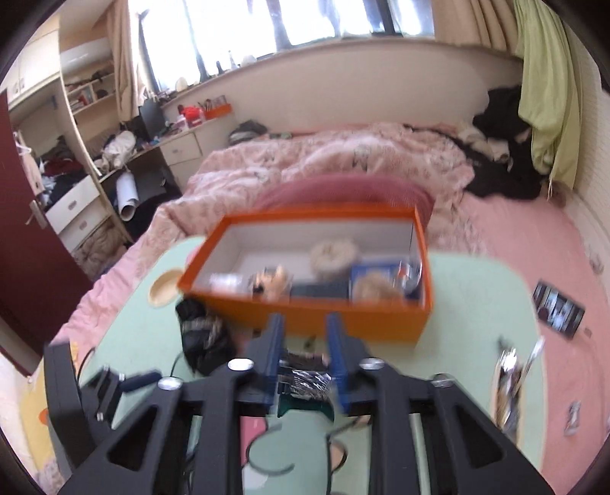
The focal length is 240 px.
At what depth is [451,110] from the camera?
34.85 inches

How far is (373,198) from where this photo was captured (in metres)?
0.315

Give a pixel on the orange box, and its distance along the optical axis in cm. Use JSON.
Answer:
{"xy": [319, 320], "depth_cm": 18.8}

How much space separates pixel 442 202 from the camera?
21.59 inches

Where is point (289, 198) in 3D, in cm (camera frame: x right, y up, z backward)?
(-2.5, 9.8, -36.6)

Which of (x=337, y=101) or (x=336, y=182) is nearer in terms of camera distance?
(x=336, y=182)

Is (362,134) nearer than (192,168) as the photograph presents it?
Yes

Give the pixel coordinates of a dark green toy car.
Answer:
(304, 380)

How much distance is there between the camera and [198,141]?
1164mm

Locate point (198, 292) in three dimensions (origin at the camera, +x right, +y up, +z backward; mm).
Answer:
(-102, -31, -209)

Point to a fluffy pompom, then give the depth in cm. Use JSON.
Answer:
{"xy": [333, 255], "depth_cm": 26.2}

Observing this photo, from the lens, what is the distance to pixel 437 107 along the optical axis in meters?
0.913

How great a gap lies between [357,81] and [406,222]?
1.196 m

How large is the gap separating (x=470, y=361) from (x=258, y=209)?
391 millimetres

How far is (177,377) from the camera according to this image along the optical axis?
0.211m

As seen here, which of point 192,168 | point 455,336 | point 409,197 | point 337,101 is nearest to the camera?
point 455,336

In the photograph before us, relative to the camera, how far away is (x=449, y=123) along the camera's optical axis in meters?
0.942

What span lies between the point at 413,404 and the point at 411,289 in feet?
0.460

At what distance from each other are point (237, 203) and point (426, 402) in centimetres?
65.8

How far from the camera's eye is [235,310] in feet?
0.711
